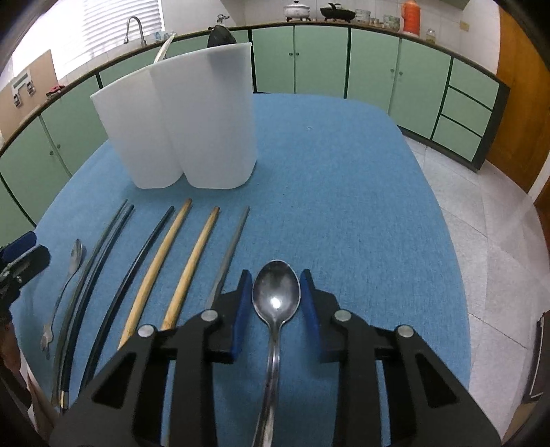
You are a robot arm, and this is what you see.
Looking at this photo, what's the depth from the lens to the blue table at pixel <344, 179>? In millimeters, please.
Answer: It's roughly 190 millimeters from the lens.
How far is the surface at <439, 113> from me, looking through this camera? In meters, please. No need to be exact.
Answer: Its depth is about 0.97 meters.
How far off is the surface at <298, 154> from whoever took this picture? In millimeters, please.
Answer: About 216 millimeters from the camera.
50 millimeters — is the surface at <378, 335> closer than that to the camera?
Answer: nope
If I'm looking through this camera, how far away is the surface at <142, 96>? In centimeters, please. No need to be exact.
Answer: The surface at <142, 96> sits about 12 centimeters away.
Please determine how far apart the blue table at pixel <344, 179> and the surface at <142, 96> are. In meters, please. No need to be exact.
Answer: About 0.19 meters, straight-line.
